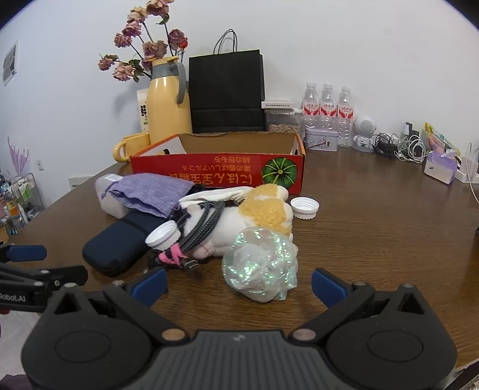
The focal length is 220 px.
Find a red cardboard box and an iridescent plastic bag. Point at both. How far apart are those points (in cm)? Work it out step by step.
Red cardboard box: at (253, 159), depth ≈ 35.2 cm
Iridescent plastic bag: at (260, 264), depth ≈ 16.7 cm
Gap in the image plane ≈ 13.0 cm
Depth gap = 35.2 - 16.7 = 18.5 cm
Straight-line distance = sqrt(gap in the image plane^2 + depth gap^2) = sqrt(13.0^2 + 18.5^2) = 22.6 cm
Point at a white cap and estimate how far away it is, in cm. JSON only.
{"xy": [167, 233], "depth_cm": 23.3}
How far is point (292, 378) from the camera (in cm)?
4.0
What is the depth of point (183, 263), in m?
0.192
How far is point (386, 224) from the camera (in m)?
0.290
